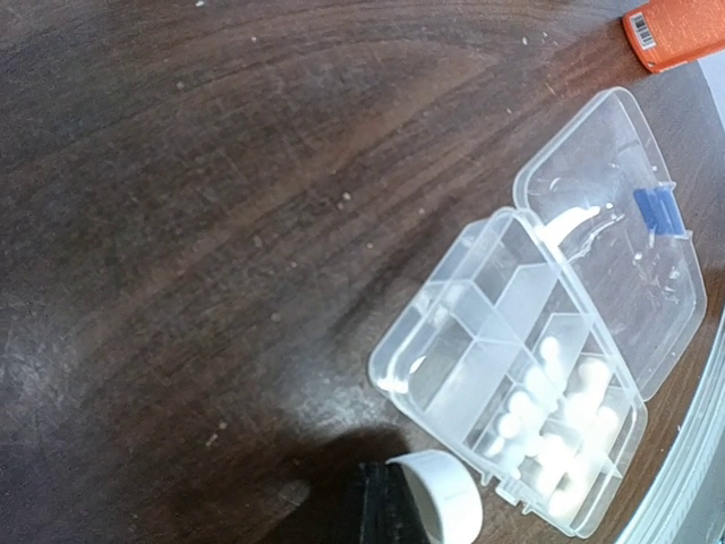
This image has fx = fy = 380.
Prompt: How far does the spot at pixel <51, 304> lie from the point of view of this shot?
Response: Maybe 6.4cm.

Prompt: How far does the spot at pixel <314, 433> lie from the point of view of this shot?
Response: Maybe 9.0cm.

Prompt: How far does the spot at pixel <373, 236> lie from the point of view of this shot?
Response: Maybe 10.0cm.

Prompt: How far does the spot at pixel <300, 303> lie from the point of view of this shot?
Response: Maybe 9.0cm.

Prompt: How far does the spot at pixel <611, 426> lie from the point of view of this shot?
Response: Maybe 12.9cm.

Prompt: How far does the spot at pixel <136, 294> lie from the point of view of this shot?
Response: Maybe 7.3cm.

